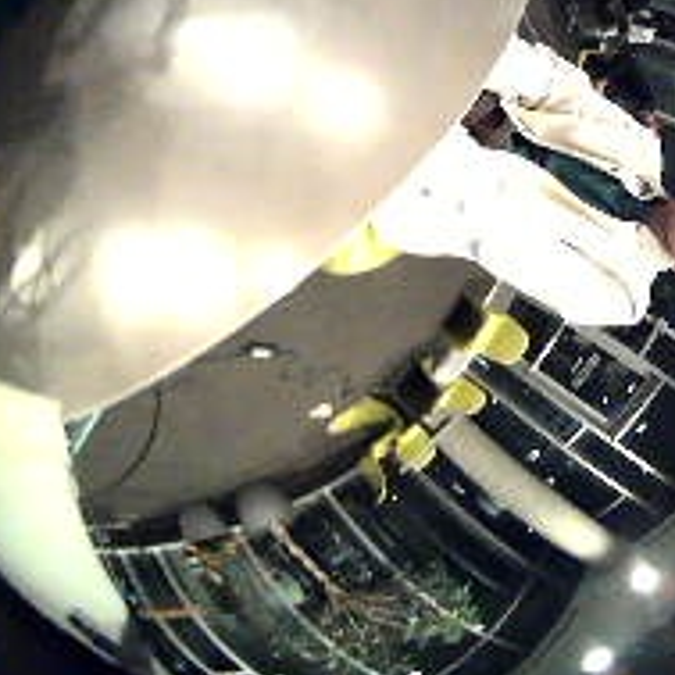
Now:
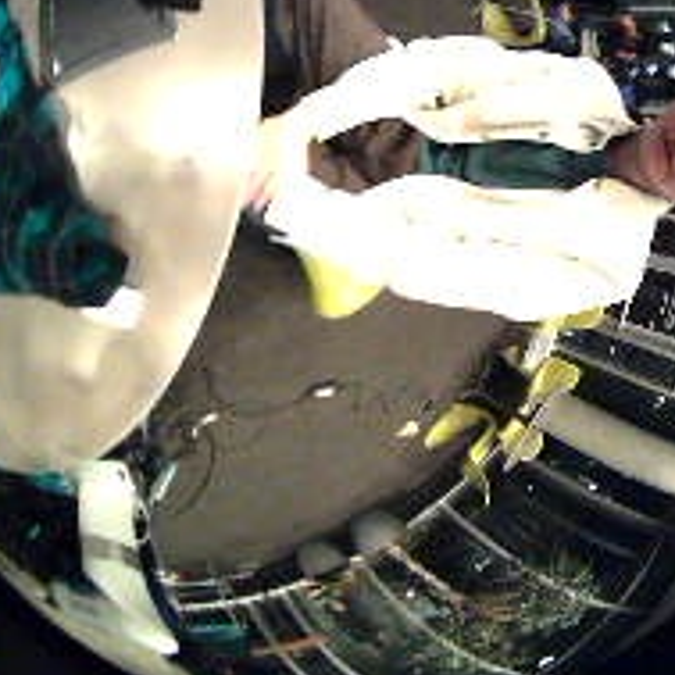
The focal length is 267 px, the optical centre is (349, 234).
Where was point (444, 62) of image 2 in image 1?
[558, 75]
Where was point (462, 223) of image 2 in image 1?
[536, 213]
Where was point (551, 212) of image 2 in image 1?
[605, 233]
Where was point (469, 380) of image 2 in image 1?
[387, 378]
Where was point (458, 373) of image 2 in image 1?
[381, 368]
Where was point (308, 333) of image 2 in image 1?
hidden
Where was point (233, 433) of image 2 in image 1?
hidden
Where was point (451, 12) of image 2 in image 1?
hidden
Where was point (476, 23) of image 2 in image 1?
hidden
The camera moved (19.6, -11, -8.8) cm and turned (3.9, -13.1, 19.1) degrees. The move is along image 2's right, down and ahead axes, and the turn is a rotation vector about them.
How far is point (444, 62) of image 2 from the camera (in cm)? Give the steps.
In image 1: (558, 75)
Lens distortion: too large to triangulate
Estimated depth: about 40.9 cm
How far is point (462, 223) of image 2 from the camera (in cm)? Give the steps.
In image 1: (536, 213)
Lens distortion: too large to triangulate
Estimated depth: about 39.7 cm
